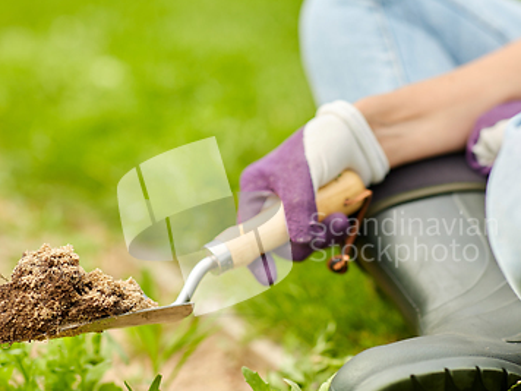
### The pile of soil on trowel seen at (54, 298) is how far from the grey rubber boot seen at (445, 328)? (Unit: cm)
31.1 cm

### Could you tell me how far apart the purple gardening glove seen at (310, 174) and the garden trowel seen at (236, 254) really are? (Unit: cm)
9.4 cm

### Camera-to-purple gardening glove seen at (310, 174) range? (Unit: cm)
73.3 cm

### Measure the width of the purple gardening glove seen at (310, 174) from the image. (Unit: cm)
8.8 cm

### How far is the grey rubber boot from where the picture was taken? (Unit: cm)
72.3 cm

